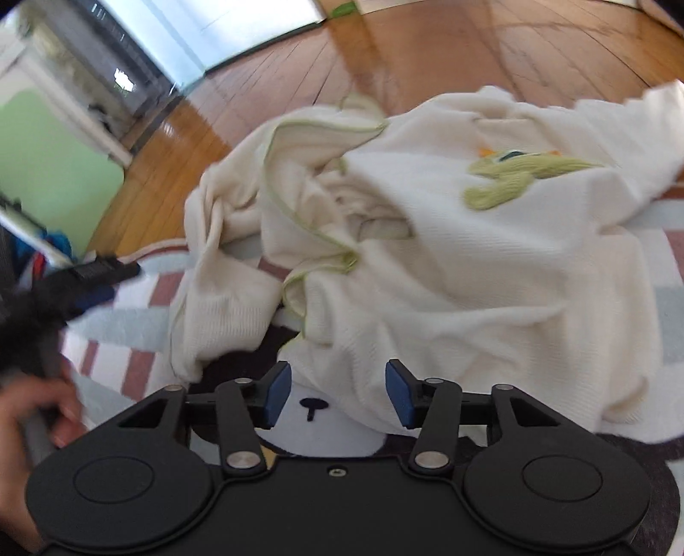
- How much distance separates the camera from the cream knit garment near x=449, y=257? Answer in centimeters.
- 20.6 cm.
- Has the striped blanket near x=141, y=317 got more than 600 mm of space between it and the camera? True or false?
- False.
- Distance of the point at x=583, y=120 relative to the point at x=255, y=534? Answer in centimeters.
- 38.5 cm.
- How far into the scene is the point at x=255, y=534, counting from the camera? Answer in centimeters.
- 3.9 cm.
